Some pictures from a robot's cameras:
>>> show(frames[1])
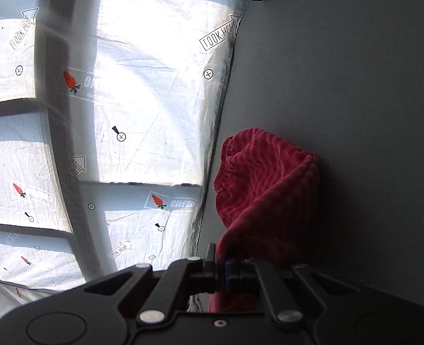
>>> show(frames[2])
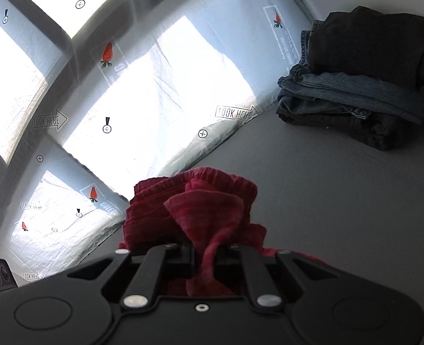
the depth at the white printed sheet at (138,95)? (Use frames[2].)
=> around 611 millimetres
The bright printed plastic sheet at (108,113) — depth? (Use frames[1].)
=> around 607 millimetres
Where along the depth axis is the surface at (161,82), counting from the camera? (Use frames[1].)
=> around 603 millimetres
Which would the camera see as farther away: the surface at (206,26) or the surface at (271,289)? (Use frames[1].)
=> the surface at (206,26)
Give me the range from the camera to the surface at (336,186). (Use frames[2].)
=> around 345 millimetres
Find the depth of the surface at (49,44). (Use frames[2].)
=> around 473 millimetres
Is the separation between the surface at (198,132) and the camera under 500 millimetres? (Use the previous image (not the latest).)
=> no
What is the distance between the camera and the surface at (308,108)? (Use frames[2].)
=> around 434 millimetres
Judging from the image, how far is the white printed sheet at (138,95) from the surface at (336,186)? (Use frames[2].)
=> around 557 millimetres
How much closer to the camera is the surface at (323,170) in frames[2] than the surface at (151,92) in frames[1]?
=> 224 millimetres
